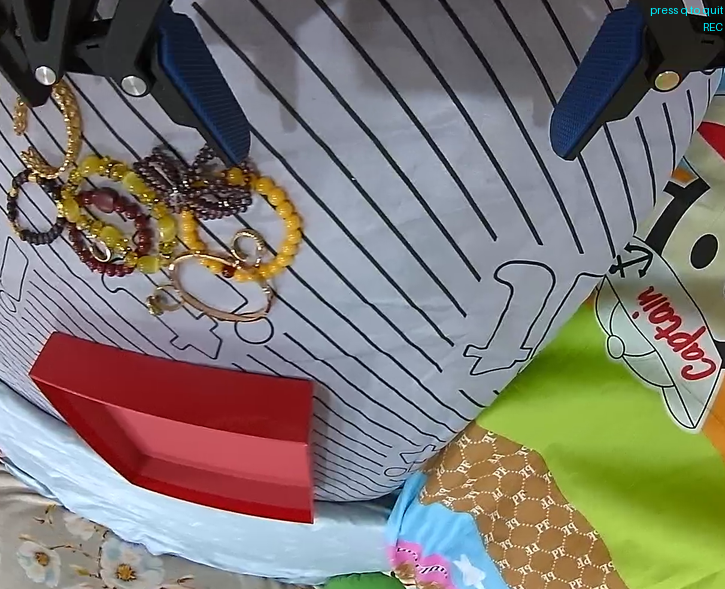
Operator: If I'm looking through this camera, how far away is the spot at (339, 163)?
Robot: 150 mm
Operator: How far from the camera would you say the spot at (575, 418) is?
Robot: 246 mm
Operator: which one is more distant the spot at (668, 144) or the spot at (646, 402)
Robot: the spot at (646, 402)
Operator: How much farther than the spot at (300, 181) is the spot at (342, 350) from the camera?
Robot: 71 mm
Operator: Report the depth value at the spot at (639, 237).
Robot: 213 mm
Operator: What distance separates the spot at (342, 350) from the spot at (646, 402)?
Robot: 216 mm
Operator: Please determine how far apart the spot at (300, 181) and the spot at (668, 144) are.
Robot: 182 mm
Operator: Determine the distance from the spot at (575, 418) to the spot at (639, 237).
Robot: 150 mm
